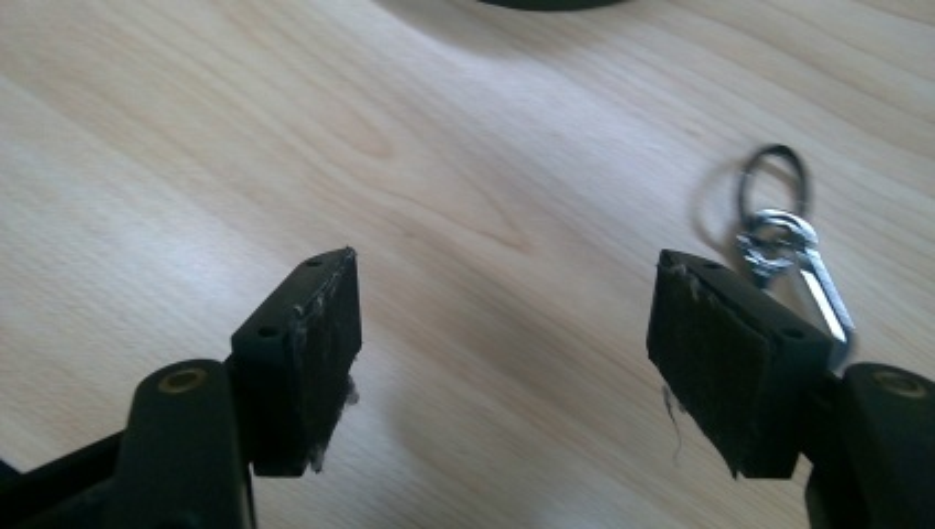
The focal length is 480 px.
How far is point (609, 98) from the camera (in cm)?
14.2
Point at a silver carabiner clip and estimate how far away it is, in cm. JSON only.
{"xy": [777, 250], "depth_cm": 13.9}
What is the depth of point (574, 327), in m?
0.139
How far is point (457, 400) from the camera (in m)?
0.138
